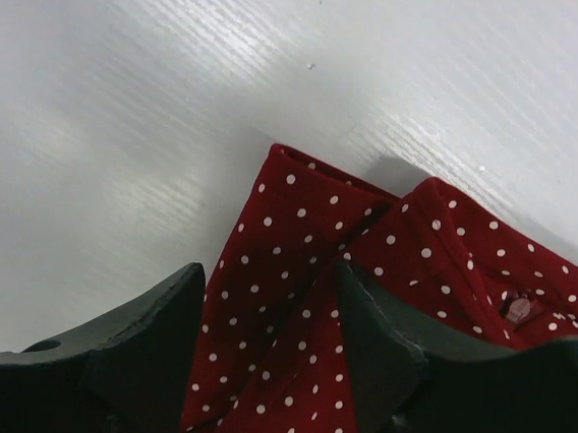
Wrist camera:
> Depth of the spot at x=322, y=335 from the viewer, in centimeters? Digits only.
16.1
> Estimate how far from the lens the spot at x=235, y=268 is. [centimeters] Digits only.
15.7
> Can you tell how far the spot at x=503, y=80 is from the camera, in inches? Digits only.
6.2
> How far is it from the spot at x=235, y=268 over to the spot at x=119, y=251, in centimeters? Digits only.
5.5
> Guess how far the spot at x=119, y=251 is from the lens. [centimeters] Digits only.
17.3
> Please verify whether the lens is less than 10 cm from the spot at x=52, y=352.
yes
